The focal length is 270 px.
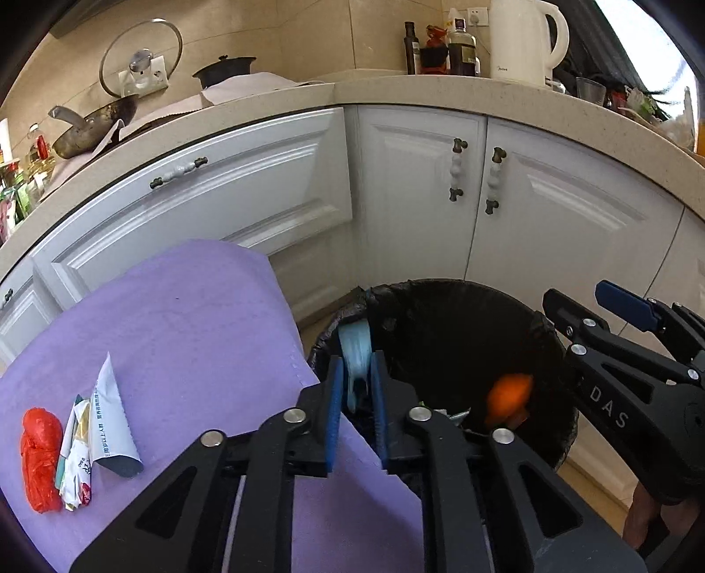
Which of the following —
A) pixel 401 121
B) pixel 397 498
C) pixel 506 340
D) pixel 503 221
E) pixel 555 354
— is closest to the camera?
pixel 397 498

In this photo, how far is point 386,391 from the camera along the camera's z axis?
0.090 m

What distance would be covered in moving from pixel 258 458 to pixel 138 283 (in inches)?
11.73

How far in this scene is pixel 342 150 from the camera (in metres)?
0.586

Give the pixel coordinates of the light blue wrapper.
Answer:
(356,347)

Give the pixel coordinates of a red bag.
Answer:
(41, 459)

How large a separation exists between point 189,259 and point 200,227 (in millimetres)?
263

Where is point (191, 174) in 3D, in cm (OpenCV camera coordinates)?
(-31.2, -23.1, 40.7)

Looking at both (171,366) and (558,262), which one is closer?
(171,366)

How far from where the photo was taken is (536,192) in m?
0.327

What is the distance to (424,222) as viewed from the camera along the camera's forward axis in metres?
0.565

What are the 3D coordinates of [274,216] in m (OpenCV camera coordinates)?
(-0.187, -0.181, 0.580)

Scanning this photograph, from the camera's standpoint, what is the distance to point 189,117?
14.17 inches

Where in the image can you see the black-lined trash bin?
(547, 334)

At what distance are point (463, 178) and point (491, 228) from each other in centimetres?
10.4

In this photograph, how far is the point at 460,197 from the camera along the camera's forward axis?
0.453 meters

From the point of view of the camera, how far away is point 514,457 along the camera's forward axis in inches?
2.12

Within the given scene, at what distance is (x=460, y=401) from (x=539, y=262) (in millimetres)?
267

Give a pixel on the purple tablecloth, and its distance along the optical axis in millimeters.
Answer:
[176,326], 187 millimeters

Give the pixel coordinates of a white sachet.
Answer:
(108,427)

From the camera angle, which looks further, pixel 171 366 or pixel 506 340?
pixel 506 340

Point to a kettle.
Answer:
[520,39]

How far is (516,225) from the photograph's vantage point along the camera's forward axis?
38.7cm
